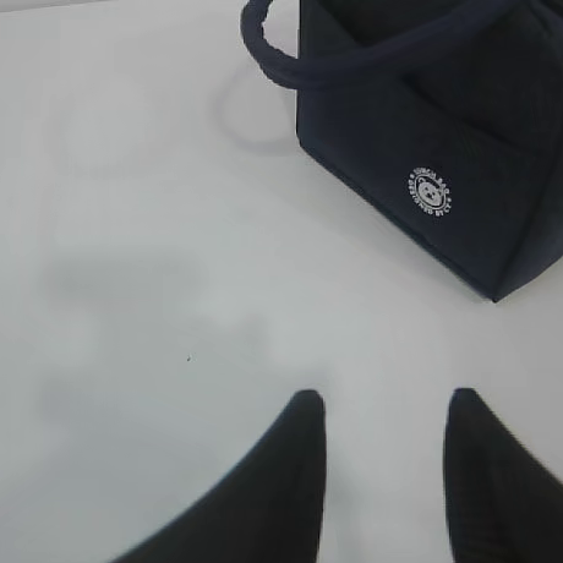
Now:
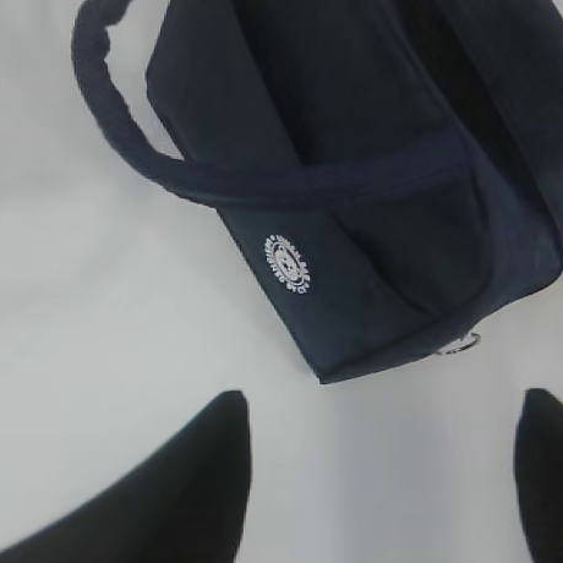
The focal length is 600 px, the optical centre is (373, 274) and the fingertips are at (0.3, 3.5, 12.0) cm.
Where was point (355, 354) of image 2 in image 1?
[509, 251]
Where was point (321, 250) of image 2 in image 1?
[446, 152]
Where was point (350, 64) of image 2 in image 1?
out of view
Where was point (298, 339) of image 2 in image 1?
[456, 265]
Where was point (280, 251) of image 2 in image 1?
[422, 183]
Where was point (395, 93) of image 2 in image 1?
out of view
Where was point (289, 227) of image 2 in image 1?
[419, 151]
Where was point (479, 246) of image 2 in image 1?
[553, 48]
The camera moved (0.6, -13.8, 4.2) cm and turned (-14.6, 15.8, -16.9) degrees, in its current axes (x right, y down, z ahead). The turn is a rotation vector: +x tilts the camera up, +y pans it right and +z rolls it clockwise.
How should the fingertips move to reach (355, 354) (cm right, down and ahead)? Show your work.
Same point in image 1: (509, 251)
Lens distortion: small
With the camera's turn undone = (509, 251) rotated by (14.6, -15.8, 16.9) degrees = (368, 114)
Parallax in y = 114 - 354 = -240 px
Pixels from centre = 114 - 274 = -160 px
Depth = (focal length * move down - pixels from centre * move ahead) / parallax = (600 * (-13.8) - (-160) * 4.2) / (-240) = (-8280 - (-672)) / (-240) = -7608 / (-240) = 31.7 cm
Right of the camera = (x - centre x) * depth / focal length = (355 - 373) * 31.7 / 600 = -1.0 cm
Down from the camera = (y - centre y) * depth / focal length = (354 - 274) * 31.7 / 600 = 4.2 cm
From the fingertips = (right, down, depth) - fingertips = (-1.0, 4.2, 31.7) - (0.3, 3.5, 12.0) = (-1.3, 0.7, 19.7) cm
Between the fingers? no
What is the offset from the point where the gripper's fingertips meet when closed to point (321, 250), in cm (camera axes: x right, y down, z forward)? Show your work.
Same point in image 1: (446, 152)
Lens distortion: small
With the camera's turn undone = (446, 152) rotated by (14.6, -15.8, 16.9) degrees = (339, -13)
Parallax in y = -13 - 250 = -263 px
Pixels from centre = -13 - 274 = -287 px
Depth = (focal length * move down - pixels from centre * move ahead) / parallax = (600 * (-13.8) - (-287) * 4.2) / (-263) = (-8280 - (-1205.4)) / (-263) = -7074.6 / (-263) = 26.9 cm
Right of the camera = (x - centre x) * depth / focal length = (321 - 373) * 26.9 / 600 = -2.3 cm
Down from the camera = (y - centre y) * depth / focal length = (250 - 274) * 26.9 / 600 = -1.1 cm
From the fingertips = (right, down, depth) - fingertips = (-2.3, -1.1, 26.9) - (0.3, 3.5, 12.0) = (-2.6, -4.6, 14.9) cm
Between the fingers? no
